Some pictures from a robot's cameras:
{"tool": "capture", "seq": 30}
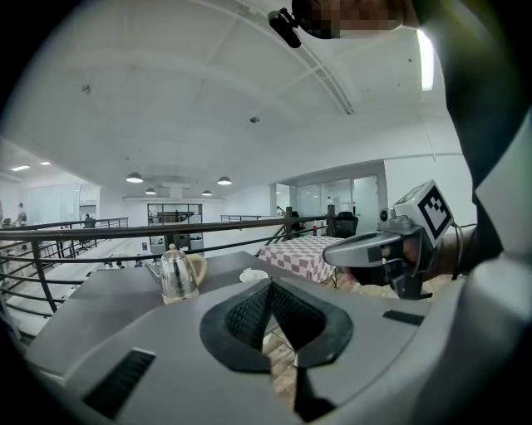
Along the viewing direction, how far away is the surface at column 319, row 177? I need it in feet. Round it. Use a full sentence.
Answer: The surface at column 319, row 177 is at a depth of 15 feet.
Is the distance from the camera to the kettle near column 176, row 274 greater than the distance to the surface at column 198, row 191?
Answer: no
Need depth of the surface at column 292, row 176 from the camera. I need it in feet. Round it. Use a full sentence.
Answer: Looking through the camera, the surface at column 292, row 176 is about 12 feet away.
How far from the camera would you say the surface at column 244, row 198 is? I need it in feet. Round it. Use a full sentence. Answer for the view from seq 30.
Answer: The surface at column 244, row 198 appears at a camera distance of 19 feet.
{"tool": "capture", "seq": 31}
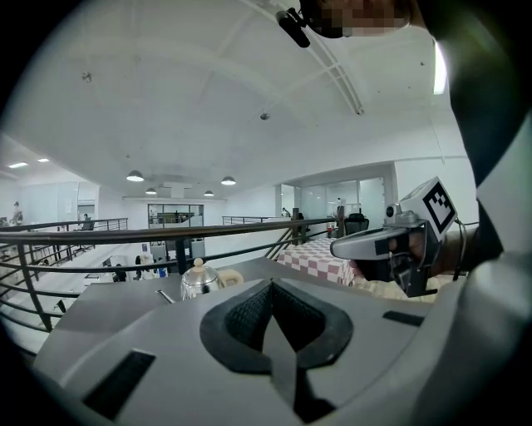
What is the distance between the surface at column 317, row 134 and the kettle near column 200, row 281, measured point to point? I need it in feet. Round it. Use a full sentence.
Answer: The kettle near column 200, row 281 lies at a distance from the surface at column 317, row 134 of about 13 feet.
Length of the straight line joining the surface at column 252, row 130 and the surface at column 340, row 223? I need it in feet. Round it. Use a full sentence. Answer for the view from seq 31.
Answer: The 3D distance between the surface at column 252, row 130 and the surface at column 340, row 223 comes to 11 feet.
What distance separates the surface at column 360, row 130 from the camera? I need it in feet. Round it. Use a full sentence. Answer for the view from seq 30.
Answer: The range from the camera to the surface at column 360, row 130 is 7 feet.
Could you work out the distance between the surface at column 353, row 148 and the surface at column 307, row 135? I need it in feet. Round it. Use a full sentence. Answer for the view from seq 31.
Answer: The surface at column 353, row 148 and the surface at column 307, row 135 are 4 feet apart.
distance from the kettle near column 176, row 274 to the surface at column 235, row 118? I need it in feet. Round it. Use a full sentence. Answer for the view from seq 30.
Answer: The distance separating the kettle near column 176, row 274 and the surface at column 235, row 118 is roughly 12 feet.
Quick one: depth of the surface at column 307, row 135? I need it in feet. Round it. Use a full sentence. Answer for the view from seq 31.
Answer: In camera coordinates, the surface at column 307, row 135 has a depth of 10 feet.
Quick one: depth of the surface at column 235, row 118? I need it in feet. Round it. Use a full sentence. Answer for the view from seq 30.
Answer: The z-distance from the camera to the surface at column 235, row 118 is 9 feet.
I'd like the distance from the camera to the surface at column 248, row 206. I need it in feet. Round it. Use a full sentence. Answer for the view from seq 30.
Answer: Seen from the camera, the surface at column 248, row 206 lies at a depth of 18 feet.
